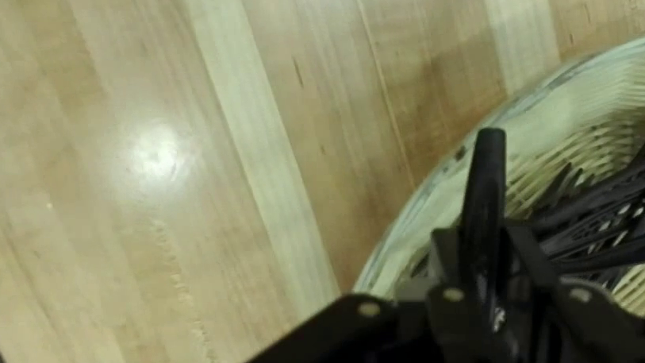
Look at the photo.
What depth does the camera see the dark utensil at [485, 187] at? -> About 159 mm.
At what distance from the camera does pixel [13, 55] appear? -> Roughly 307 mm.
From the camera, how far is pixel [355, 21]? -> Approximately 271 mm.
Less than 570 mm between the lens and pixel [124, 349]? True or false? -> True.
depth from camera for pixel [255, 48] -> Pixel [255, 48] sits about 284 mm away.
Please report the distance between the lens and pixel [562, 162]. -> It's 259 mm away.
